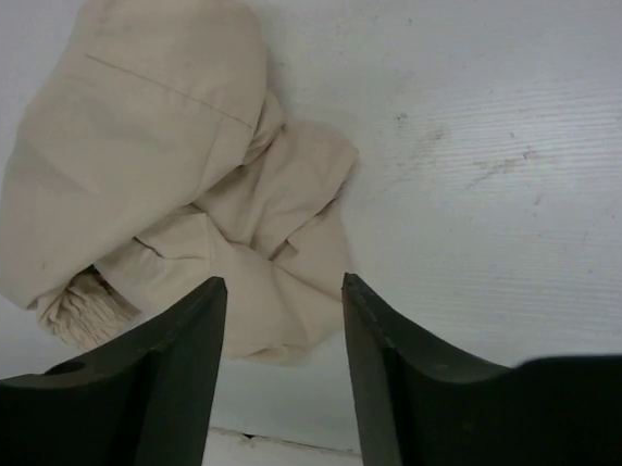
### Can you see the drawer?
no

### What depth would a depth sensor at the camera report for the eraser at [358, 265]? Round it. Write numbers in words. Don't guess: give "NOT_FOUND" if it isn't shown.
NOT_FOUND

### What's the distance from my viewpoint to the point at [594, 253]? Round it. Write numbers in words.
thirty centimetres

### how far the trousers at [154, 150] from the point at [547, 382]
Round it. Write numbers in words. Don't guess: give "NOT_FOUND" if it isn't shown.
twenty-eight centimetres

